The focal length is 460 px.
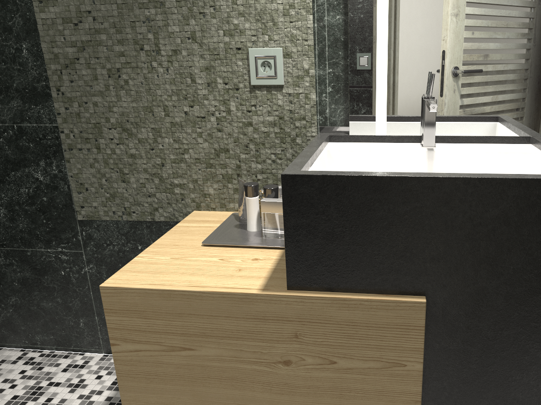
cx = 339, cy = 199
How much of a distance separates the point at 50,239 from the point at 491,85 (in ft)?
6.25

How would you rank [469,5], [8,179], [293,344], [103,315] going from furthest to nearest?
[103,315]
[8,179]
[469,5]
[293,344]

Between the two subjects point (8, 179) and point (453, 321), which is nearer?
point (453, 321)

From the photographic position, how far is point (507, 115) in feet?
5.22

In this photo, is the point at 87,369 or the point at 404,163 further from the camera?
the point at 87,369

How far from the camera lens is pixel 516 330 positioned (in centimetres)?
120

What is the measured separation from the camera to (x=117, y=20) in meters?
1.69

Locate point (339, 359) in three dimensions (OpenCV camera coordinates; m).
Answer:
(0.00, 0.44, 1.26)

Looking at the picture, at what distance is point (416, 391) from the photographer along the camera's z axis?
1264mm

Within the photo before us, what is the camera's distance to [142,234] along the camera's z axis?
195 centimetres

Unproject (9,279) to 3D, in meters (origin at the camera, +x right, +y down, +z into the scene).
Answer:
(-1.50, 0.37, 2.10)

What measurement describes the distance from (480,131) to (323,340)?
2.95 ft

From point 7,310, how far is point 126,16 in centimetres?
149

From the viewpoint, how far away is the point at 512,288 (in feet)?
3.83

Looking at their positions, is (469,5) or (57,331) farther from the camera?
(57,331)

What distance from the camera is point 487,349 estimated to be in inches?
48.4

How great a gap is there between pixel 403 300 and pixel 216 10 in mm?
1193

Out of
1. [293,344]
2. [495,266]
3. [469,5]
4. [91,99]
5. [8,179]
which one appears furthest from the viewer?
[8,179]

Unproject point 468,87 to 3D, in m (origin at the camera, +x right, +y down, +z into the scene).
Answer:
(0.44, -0.38, 1.58)

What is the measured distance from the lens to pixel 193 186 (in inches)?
72.8

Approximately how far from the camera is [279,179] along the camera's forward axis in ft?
5.91

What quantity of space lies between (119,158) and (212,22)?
0.67 metres

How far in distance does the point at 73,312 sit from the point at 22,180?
2.08 feet
